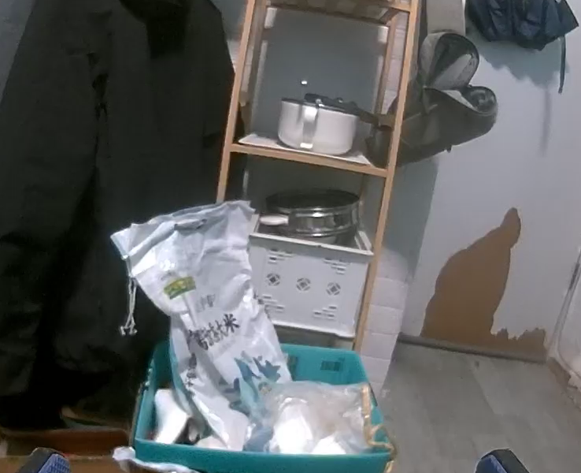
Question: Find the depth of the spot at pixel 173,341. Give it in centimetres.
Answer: 64.5

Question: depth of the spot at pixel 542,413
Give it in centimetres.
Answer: 141.6

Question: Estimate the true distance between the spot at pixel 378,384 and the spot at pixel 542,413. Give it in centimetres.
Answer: 64.9

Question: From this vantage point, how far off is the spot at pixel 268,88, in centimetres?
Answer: 110.1

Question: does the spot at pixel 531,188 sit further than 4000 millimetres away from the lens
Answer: no

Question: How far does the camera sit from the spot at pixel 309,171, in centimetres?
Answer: 112.9

